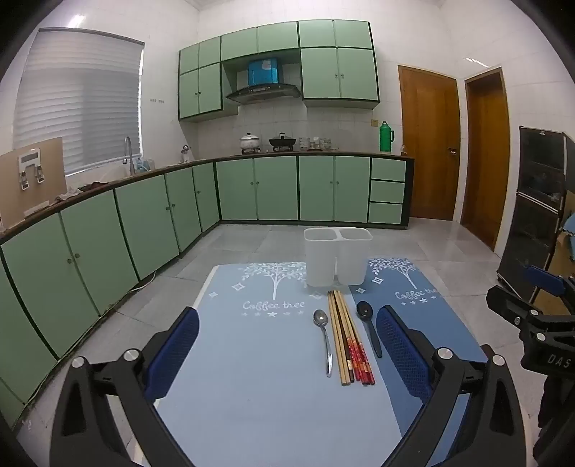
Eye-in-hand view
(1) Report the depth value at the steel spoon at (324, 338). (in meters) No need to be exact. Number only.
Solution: 0.4
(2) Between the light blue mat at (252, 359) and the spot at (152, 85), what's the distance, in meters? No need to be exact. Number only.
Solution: 2.7
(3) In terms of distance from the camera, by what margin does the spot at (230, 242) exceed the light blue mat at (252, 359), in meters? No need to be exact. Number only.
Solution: 1.7
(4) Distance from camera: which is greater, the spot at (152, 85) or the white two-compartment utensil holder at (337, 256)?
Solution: spot at (152, 85)
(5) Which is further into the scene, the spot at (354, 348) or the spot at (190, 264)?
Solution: spot at (190, 264)
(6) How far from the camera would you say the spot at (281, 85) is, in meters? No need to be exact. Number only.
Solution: 1.8
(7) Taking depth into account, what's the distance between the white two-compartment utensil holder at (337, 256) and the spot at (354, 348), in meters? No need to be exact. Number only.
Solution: 0.2
